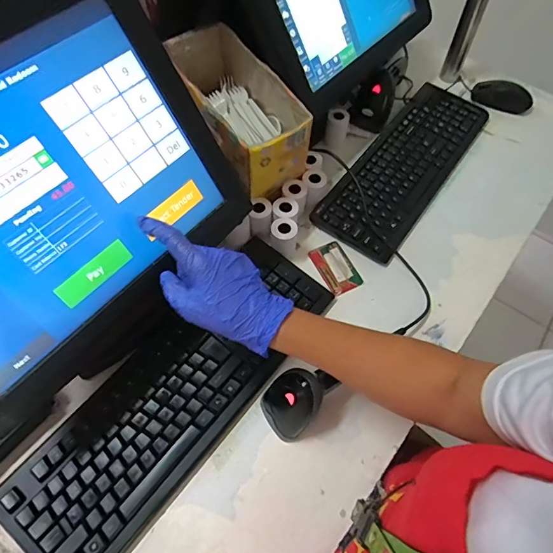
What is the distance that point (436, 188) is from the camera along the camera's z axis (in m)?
0.694

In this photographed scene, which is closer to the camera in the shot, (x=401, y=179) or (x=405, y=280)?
(x=405, y=280)

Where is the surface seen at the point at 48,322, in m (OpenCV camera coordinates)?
(-0.220, 0.045, 0.397)

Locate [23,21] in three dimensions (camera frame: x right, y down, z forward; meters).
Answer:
(-0.276, -0.278, 0.449)

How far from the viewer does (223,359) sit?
0.524 m

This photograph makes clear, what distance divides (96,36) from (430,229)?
51.0 cm

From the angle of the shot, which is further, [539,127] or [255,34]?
[539,127]

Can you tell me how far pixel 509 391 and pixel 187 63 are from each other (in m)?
0.611

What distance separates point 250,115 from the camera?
64.4 cm

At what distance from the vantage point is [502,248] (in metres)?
0.637

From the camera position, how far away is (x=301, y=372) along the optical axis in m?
0.461

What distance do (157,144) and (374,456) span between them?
43.3 centimetres

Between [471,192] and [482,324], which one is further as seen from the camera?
[482,324]

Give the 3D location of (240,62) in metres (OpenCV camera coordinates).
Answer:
(-0.055, -0.329, 0.631)

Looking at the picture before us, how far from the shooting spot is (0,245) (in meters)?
0.360

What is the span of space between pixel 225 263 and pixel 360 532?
0.267 meters

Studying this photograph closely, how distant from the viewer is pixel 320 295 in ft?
1.910

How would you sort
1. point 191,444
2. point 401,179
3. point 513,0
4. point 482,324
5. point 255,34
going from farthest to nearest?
point 482,324 > point 513,0 > point 401,179 > point 255,34 > point 191,444

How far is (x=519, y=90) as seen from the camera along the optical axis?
795mm

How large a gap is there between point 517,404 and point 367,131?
588 mm

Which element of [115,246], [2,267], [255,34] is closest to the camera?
[2,267]

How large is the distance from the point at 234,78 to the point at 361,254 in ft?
1.170

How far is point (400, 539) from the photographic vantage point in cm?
28.6
